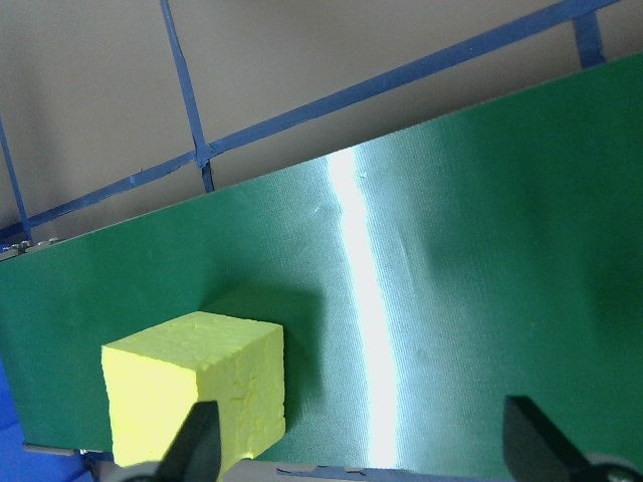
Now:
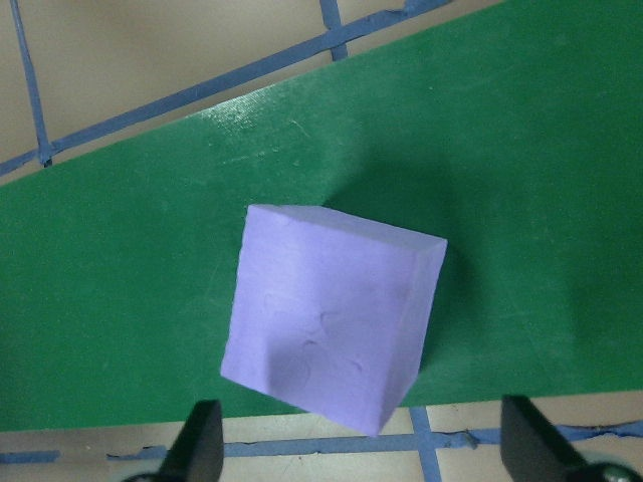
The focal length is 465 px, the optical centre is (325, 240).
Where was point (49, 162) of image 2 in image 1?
[208, 165]
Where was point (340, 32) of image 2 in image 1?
out of view
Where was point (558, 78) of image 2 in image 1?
out of view
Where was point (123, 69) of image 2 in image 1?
[291, 60]
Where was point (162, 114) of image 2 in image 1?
[339, 110]
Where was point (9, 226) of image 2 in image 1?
[197, 247]
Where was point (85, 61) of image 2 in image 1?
[246, 53]
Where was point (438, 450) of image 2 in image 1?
out of view
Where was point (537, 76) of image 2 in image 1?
out of view
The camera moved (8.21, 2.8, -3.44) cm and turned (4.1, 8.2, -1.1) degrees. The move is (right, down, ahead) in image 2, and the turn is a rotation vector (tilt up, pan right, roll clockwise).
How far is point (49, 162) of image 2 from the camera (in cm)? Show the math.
Same point in image 1: (208, 165)
Lens distortion: small
Without the rotation = (208, 165) rotated by (-4.1, -8.2, 1.1) degrees = (137, 193)
Shift in x = 137 - 49 = 88 px
Pixels from centre = 137 - 325 = -188 px
Depth = (focal length * move right - pixels from centre * move ahead) / shift = (465 * 8.21 - (-188) * (-3.44)) / 88 = (3817.65 - 646.72) / 88 = 3170.93 / 88 = 36.0 cm
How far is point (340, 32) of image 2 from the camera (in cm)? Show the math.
Same point in image 1: out of view, so can't triangulate
Estimated depth ~ 27.3 cm
